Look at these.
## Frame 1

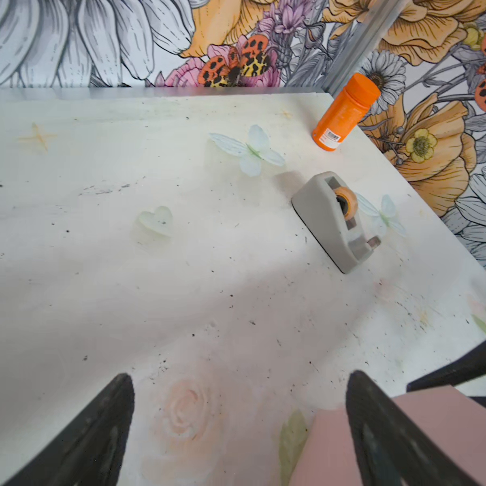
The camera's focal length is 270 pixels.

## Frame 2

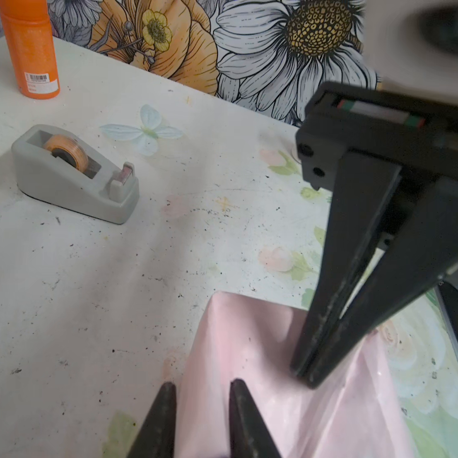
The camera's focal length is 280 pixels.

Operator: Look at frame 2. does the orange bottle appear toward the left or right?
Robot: Left.
